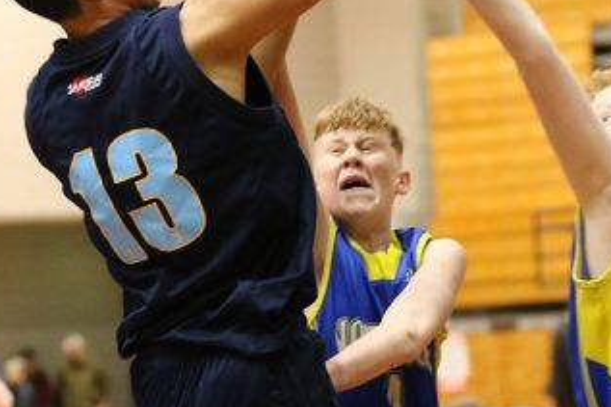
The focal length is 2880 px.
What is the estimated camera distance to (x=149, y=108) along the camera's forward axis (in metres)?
4.73

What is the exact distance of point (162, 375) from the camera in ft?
16.0

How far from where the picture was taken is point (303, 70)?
54.0 ft

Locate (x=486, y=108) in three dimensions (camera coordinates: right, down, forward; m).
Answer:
(1.97, -1.03, 31.22)

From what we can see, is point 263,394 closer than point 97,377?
Yes

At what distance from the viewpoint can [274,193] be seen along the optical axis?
4750 mm

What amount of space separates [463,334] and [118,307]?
9.47m

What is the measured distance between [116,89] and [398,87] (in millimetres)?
26179

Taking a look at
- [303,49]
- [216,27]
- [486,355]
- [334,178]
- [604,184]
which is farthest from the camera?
[486,355]

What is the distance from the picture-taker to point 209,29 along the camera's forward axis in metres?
4.62

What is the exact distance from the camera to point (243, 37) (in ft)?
15.1

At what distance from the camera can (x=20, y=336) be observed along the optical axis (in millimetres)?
36529

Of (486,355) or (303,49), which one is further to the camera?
(486,355)

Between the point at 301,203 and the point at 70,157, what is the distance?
1.37ft

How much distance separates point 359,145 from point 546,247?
23.1 m

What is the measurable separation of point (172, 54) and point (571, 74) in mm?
1153

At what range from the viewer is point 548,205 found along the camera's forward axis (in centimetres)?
3011

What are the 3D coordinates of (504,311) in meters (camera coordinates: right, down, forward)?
(2.10, 1.14, 30.37)

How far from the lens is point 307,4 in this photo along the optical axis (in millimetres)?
4652

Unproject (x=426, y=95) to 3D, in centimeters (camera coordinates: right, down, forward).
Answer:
(134, -120, 3189)

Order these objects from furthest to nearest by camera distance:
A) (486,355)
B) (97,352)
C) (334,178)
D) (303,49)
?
(97,352), (486,355), (303,49), (334,178)

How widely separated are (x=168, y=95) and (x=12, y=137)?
20.6 m

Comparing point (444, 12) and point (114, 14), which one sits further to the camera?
point (444, 12)
